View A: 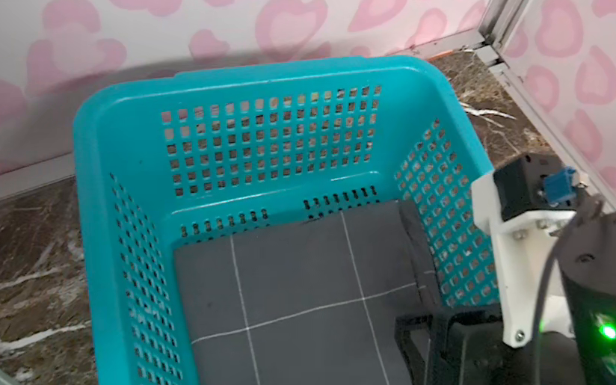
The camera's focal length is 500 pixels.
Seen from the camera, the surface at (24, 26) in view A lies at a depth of 34.7 centimeters.
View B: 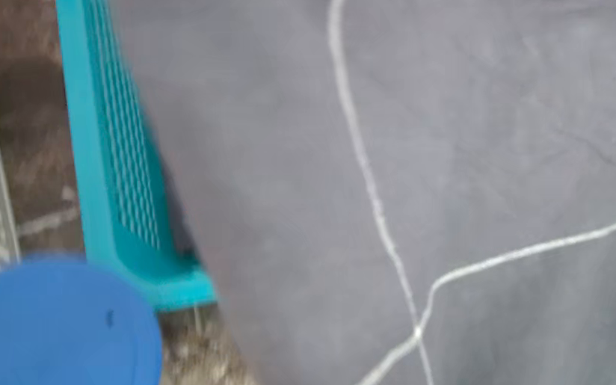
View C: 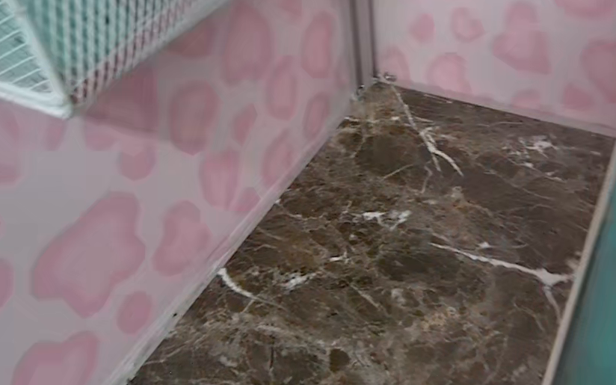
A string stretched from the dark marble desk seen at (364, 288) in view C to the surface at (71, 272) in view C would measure 21.0 centimeters.
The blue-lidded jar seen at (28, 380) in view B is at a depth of 16.6 centimeters.
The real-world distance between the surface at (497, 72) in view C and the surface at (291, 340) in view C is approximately 36.4 centimeters.
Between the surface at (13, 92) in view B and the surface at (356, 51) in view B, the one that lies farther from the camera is the surface at (13, 92) in view B.
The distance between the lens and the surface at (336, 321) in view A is 38.8 centimeters.
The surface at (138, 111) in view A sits 35.7 centimeters from the camera.
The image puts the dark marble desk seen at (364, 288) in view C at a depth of 41.0 centimeters.
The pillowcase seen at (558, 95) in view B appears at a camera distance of 9.0 centimeters.
